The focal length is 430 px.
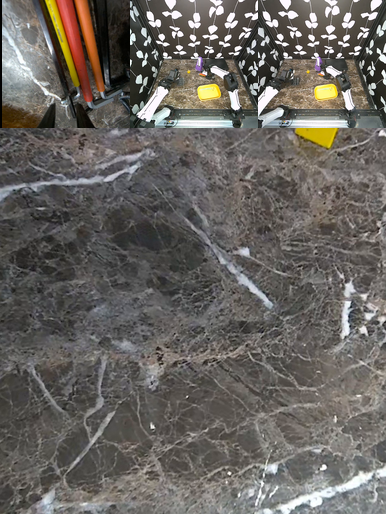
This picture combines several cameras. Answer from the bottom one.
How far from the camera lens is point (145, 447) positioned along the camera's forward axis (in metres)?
0.281

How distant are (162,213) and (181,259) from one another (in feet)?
0.110

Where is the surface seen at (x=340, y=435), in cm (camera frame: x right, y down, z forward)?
(9.9, 7.2, 27.1)

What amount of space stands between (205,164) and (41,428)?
198 mm

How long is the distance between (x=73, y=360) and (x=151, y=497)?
0.314 ft

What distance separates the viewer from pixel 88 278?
12.07 inches

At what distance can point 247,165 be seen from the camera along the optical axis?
12.43 inches

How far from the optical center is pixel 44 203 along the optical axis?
1.049ft

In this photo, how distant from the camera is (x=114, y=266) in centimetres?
30.7

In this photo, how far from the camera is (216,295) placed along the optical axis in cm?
29.8

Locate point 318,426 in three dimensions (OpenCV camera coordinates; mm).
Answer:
(84, 66, 273)

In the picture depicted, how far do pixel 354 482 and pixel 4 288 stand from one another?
0.256 metres

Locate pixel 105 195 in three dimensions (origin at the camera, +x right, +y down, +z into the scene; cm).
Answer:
(-5.6, -8.0, 31.8)

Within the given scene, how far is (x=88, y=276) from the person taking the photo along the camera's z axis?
307 mm

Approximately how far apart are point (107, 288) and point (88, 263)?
0.067 feet

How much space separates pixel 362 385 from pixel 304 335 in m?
0.051

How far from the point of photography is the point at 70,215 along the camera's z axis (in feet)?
1.040

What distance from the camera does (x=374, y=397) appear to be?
27.4 cm
